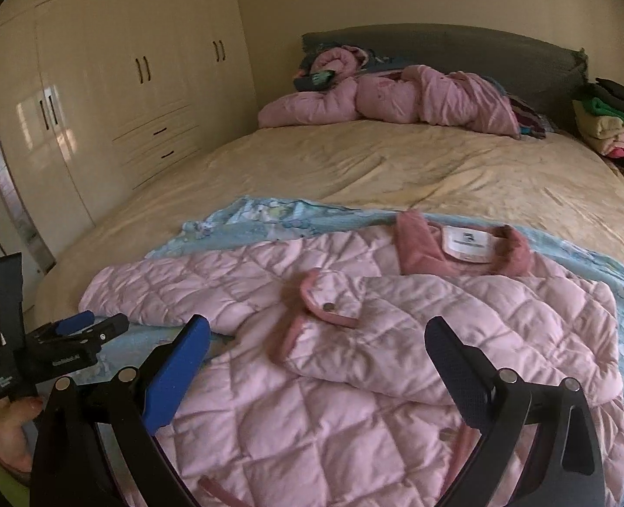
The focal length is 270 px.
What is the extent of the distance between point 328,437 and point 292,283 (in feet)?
0.70

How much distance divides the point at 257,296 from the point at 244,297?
0.060 ft

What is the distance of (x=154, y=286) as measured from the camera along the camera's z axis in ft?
1.32

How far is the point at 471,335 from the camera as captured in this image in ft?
0.76

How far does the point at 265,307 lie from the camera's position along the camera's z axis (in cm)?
34.2

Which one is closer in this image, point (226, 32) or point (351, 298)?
point (351, 298)

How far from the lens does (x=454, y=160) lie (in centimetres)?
70.3

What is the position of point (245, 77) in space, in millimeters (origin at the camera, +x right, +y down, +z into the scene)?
(-672, -1742, 2168)

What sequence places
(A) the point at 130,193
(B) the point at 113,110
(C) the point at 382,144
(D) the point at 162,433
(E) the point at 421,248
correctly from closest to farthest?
(D) the point at 162,433 < (E) the point at 421,248 < (C) the point at 382,144 < (B) the point at 113,110 < (A) the point at 130,193

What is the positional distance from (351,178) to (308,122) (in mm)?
750

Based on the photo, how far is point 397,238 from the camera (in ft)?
1.26

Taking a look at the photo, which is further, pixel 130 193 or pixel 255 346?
pixel 130 193

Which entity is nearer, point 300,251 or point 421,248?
point 421,248

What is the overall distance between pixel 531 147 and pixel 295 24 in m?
2.09

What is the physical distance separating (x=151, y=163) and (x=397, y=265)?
6.600 feet

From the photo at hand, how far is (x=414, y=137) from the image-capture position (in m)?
0.91

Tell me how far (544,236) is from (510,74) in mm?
1497

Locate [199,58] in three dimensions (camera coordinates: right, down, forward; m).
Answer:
(-0.975, -1.639, 1.665)

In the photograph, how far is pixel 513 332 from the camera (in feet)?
0.74

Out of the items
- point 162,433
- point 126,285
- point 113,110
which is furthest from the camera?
point 113,110

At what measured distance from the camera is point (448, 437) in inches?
7.07

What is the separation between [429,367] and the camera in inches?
8.42

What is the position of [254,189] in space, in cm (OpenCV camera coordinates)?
(-16.6, -18.6, 74.5)
